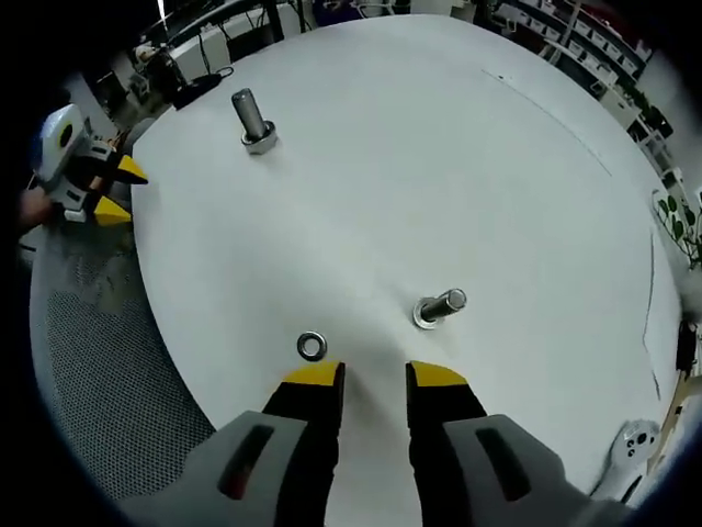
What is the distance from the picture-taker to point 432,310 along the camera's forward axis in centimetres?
11.7

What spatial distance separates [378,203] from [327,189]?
0.043 m

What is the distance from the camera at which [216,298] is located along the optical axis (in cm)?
15.0

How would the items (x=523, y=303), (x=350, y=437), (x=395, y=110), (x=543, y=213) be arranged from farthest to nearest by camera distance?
(x=395, y=110) → (x=543, y=213) → (x=523, y=303) → (x=350, y=437)

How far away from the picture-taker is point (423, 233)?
6.42 inches

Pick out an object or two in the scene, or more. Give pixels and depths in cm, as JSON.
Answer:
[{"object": "tabletop", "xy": [440, 165], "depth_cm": 18.4}, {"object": "small stud", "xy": [441, 309], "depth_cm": 10.3}, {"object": "washer", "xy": [312, 347], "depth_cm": 13.9}]

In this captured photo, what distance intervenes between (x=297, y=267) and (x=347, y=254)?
36 mm

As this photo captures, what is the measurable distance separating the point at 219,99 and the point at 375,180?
0.328 metres

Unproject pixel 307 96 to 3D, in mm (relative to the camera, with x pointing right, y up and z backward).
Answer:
(-71, 208, -229)

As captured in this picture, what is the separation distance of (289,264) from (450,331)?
0.392 ft

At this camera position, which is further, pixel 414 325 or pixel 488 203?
pixel 488 203

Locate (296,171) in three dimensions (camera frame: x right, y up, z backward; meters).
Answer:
(-0.059, 0.079, -0.185)

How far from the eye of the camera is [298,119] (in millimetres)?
212

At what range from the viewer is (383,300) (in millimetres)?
148

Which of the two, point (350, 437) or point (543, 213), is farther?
point (543, 213)

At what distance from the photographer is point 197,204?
0.180 m

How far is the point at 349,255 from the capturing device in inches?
6.25

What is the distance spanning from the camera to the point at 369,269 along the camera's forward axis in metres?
0.155
